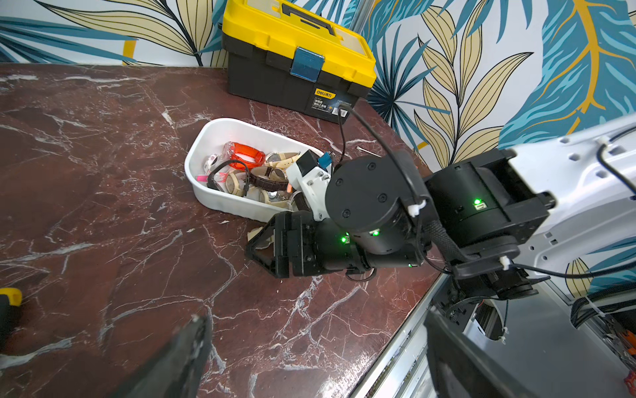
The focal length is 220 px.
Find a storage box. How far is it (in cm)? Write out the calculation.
Pixel: (301, 64)
Endpoints: (222, 36), (374, 79)
Apparent size = √((374 - 222)² + (79 - 36)²) = 158 px
Actual size ≈ 34.7 cm
Distance = focal length × actual size / apparent size = 220 × 34.7 / 158 = 48.3 cm
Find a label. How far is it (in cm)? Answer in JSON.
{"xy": [323, 93], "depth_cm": 57.4}
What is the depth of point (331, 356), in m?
0.321
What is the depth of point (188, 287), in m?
0.302
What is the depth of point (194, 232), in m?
0.344
